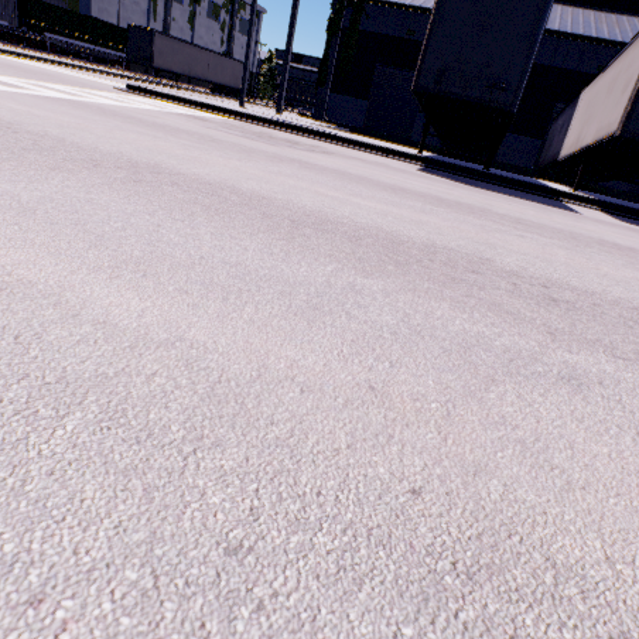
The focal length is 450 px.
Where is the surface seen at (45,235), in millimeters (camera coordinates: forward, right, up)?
(2182, -1296, 400)

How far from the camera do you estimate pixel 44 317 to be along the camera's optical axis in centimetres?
152

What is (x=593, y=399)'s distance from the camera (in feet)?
5.87

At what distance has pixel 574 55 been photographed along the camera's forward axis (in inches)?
882

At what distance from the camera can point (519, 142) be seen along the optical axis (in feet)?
80.4

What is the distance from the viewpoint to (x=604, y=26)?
18.7 meters

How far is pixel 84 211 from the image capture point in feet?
8.67

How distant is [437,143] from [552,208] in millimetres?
18103

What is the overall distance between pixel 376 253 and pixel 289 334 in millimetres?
1561

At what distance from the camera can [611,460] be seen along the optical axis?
1427 mm

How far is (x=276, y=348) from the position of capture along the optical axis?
1645 mm

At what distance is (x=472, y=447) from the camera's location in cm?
134

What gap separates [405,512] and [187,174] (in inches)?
159

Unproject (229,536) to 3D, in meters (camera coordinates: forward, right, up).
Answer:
(0.92, -0.18, -0.43)

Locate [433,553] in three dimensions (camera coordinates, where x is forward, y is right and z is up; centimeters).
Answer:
(97, 25, -50)

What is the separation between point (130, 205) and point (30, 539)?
2.50 metres

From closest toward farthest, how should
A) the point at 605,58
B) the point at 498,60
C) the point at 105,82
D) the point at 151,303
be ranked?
the point at 151,303, the point at 498,60, the point at 105,82, the point at 605,58

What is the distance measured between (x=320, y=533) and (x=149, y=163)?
4.35 m

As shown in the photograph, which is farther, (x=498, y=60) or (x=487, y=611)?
(x=498, y=60)

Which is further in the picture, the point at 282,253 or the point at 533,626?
the point at 282,253

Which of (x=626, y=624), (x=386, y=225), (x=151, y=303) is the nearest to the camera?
(x=626, y=624)

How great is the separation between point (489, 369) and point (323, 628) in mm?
1304

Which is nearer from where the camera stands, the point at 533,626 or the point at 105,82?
the point at 533,626
